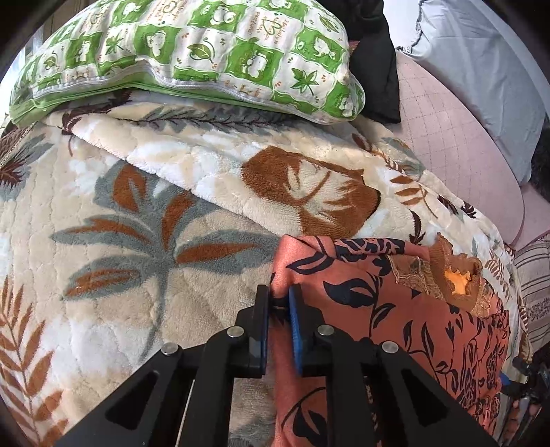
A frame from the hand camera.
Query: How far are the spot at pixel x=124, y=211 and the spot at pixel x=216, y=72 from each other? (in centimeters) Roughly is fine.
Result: 14 cm
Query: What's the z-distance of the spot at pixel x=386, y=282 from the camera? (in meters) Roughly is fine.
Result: 0.14 m
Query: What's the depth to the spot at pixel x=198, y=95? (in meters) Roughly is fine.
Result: 0.17 m
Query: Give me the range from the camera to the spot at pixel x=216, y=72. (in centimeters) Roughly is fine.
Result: 14 cm
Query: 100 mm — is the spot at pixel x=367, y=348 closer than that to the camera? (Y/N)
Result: Y
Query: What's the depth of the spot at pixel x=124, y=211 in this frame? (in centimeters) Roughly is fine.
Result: 12 cm
